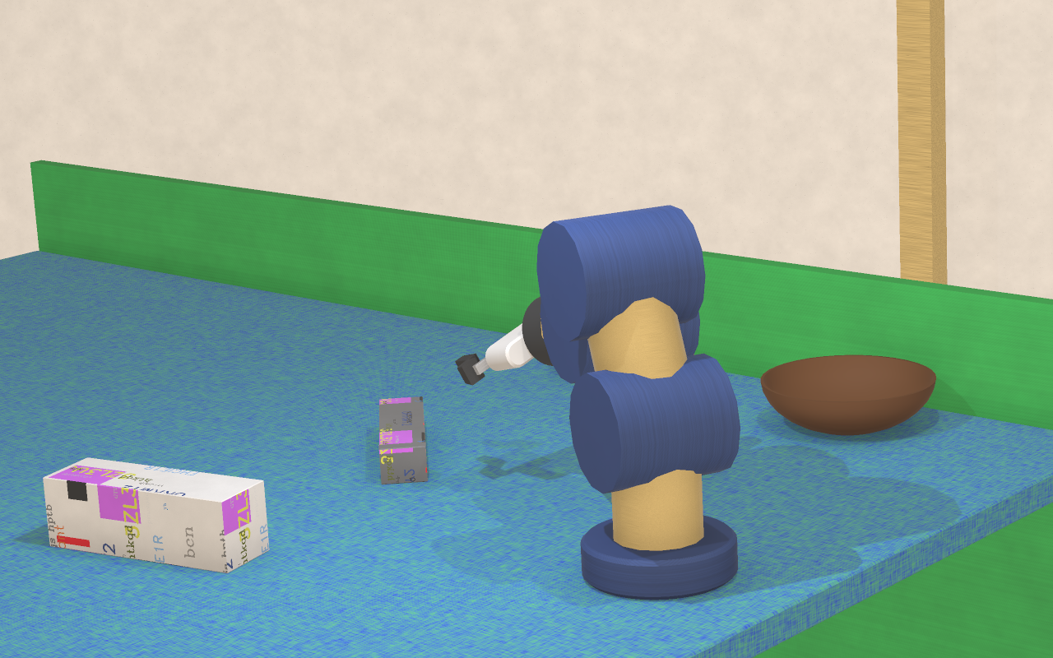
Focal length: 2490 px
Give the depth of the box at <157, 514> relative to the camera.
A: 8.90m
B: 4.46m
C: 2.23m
C
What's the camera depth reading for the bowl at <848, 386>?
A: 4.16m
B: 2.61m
B
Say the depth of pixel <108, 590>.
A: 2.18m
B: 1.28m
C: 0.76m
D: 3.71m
A
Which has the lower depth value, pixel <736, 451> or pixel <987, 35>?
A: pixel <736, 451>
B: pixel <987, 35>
A
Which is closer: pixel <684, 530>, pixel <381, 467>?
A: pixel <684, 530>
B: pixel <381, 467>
A
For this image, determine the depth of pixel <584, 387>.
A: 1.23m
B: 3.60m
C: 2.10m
C
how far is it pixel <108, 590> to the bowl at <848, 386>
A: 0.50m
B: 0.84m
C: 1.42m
B
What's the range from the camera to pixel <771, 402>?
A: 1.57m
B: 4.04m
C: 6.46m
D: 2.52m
D
